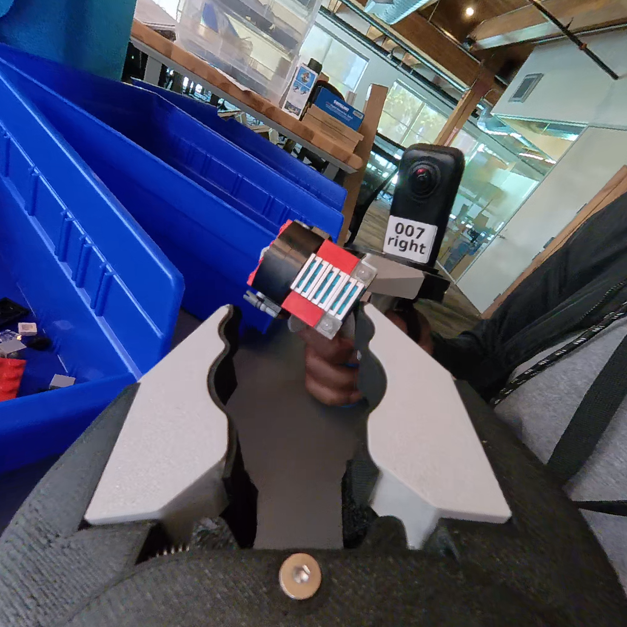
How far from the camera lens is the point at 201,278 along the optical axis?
0.884 feet

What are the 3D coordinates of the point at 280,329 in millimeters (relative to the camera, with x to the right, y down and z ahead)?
(-35, 18, 351)

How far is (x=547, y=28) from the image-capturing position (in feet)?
14.74

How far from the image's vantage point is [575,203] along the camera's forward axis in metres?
4.11

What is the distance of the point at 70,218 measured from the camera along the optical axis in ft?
0.59

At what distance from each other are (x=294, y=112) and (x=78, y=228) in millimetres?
1406

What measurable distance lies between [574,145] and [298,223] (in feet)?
18.36

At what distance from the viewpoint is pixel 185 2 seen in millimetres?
1242

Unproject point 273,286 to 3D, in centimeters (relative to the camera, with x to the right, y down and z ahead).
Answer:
(-1.6, -1.0, 13.9)

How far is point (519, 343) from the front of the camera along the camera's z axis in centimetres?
27.7

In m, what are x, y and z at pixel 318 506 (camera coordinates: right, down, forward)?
(0.003, 0.122, 0.204)

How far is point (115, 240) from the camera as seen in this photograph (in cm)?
16.0

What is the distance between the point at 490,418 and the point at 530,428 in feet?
0.61

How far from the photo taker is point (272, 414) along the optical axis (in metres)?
0.25

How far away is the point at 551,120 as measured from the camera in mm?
4690

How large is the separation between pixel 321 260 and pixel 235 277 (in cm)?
13.7

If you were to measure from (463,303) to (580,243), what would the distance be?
15.498 ft

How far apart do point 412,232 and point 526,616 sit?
0.27 metres
